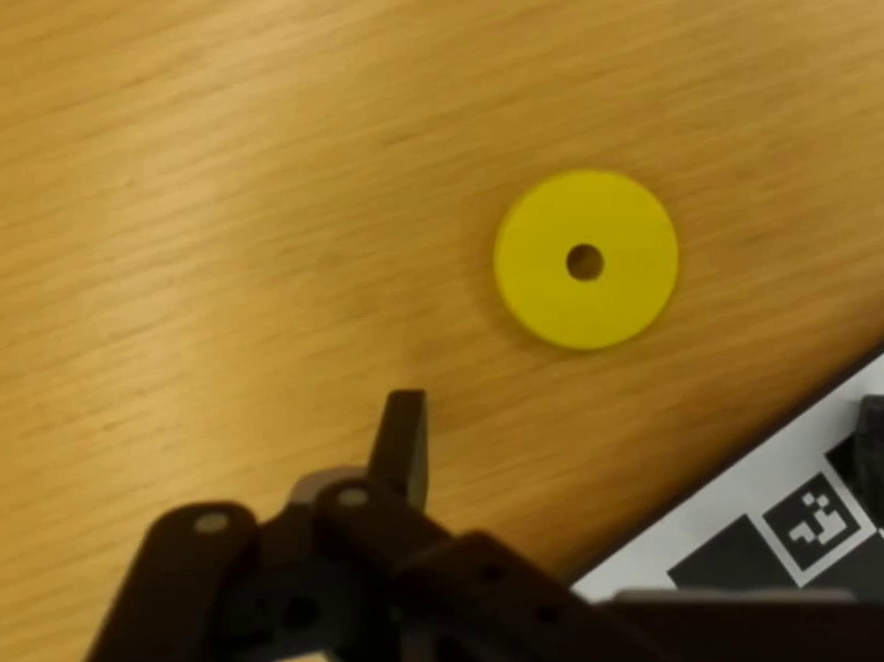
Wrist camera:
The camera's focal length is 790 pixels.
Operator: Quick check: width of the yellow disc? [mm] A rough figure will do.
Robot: 36
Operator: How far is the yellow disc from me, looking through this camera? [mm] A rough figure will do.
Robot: 162
